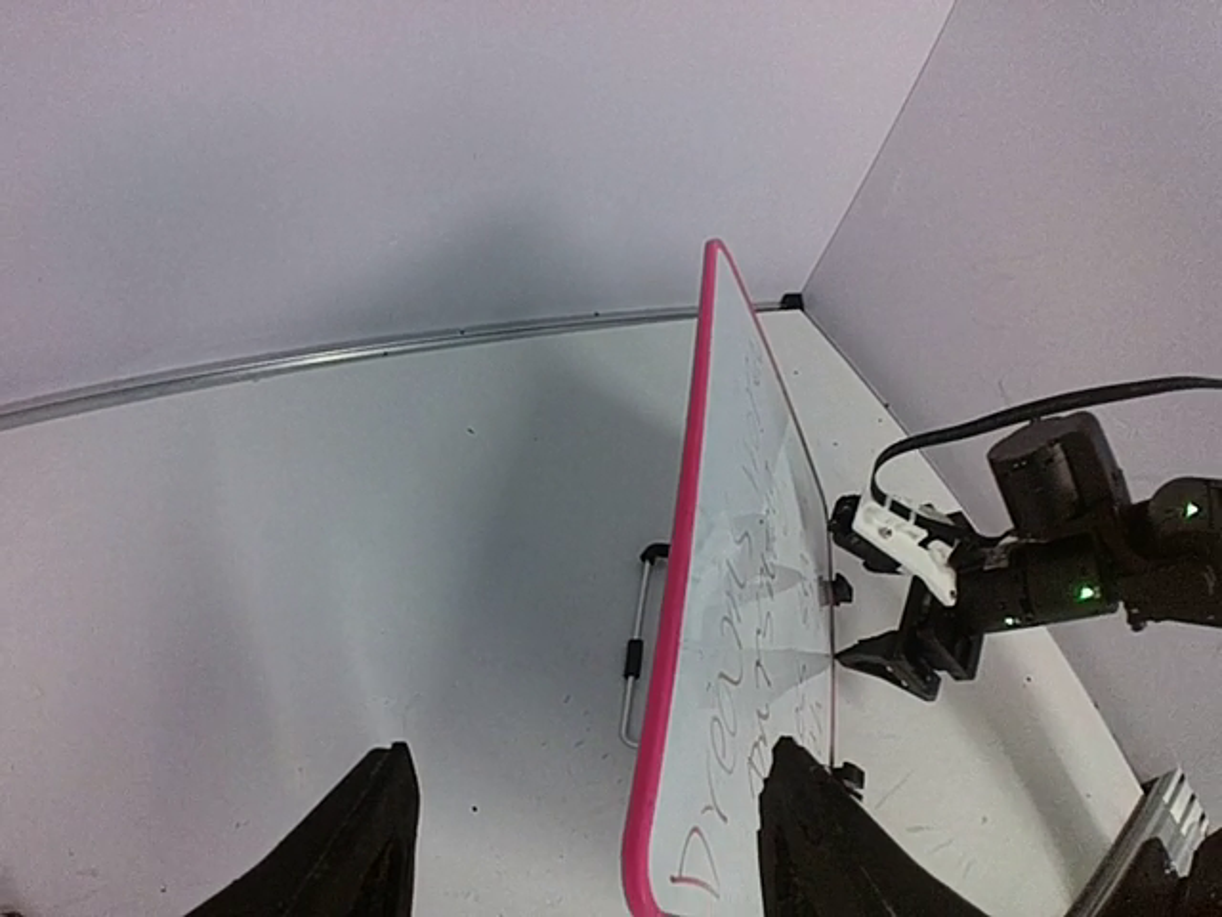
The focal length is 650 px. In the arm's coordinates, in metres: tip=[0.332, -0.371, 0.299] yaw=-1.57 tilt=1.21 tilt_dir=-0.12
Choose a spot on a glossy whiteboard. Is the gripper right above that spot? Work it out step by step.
Glossy whiteboard: pixel (739, 679)
Spot straight below the gripper: (439, 883)
Error right in the image: about 0.089 m
Error up in the image: about 0.067 m
Image right, in the arm's axes = (cos(yaw), sin(yaw)) = (cos(-1.57), sin(-1.57)) = (0.001, -1.000)
Image up, in the arm's axes = (-sin(yaw), cos(yaw)) = (1.000, 0.001)
Move = error right * image right + error up * image up = 0.089 * (0.001, -1.000) + 0.067 * (1.000, 0.001) = (0.067, -0.089) m
Goal = tip + move = (0.332, -0.371) + (0.067, -0.089) = (0.399, -0.460) m
Length of the move = sqrt(0.067^2 + (-0.089)^2) = 0.111 m
Lined up (within 0.02 m)? 0.111 >= 0.02, so no
